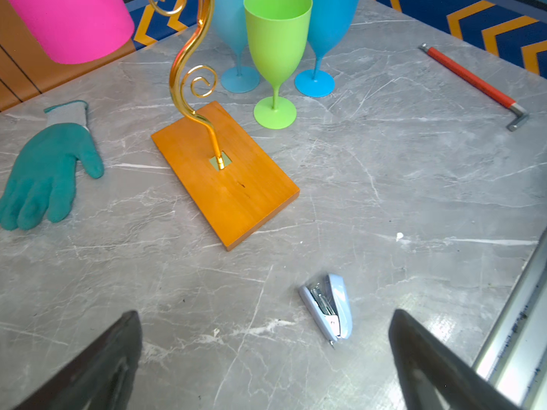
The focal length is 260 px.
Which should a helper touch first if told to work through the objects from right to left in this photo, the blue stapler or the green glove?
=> the blue stapler
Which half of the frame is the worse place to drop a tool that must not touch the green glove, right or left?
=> left
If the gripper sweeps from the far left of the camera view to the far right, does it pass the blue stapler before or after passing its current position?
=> after
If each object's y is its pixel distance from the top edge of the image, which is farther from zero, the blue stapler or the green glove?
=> the blue stapler
